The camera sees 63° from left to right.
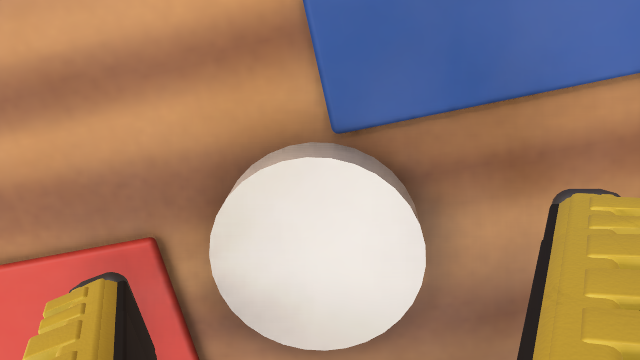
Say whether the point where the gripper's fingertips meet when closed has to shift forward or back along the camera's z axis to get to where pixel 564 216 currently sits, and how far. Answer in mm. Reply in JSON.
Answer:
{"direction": "back", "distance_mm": 24}

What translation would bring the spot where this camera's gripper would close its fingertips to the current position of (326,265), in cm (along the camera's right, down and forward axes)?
(-0.3, -0.3, 0.8)

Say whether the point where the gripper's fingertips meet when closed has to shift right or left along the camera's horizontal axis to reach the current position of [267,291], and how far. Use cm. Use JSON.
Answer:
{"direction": "left", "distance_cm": 1.9}

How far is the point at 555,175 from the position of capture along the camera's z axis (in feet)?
0.484

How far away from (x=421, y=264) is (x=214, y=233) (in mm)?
57

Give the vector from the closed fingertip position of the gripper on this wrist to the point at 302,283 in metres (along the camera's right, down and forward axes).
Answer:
(-0.009, 0.003, 0.011)

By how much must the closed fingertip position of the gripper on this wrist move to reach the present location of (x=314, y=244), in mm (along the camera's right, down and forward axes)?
(-6, -9, 6)

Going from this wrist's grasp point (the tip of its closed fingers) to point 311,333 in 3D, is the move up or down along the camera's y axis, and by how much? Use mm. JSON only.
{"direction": "down", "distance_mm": 19}

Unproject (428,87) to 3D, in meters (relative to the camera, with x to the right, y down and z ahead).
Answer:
(0.028, -0.024, 0.137)

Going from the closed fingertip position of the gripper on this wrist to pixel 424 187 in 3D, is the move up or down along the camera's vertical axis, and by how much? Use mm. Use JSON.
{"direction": "up", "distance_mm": 24}

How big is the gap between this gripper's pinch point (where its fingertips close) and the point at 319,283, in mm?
12

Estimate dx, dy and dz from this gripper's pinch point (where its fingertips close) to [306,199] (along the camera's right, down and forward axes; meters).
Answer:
(-0.008, -0.021, 0.002)

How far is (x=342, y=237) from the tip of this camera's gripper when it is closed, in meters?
0.012

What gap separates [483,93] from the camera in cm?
13.7

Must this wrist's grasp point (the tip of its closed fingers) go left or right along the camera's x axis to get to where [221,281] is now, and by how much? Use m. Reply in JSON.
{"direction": "left", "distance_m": 0.033}

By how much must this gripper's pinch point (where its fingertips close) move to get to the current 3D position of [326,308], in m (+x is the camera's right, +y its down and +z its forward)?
(-0.003, 0.010, 0.013)

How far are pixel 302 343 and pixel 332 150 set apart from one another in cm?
5.8

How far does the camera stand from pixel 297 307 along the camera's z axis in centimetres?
15.1

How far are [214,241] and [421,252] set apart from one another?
0.186 ft

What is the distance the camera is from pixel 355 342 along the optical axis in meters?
0.154
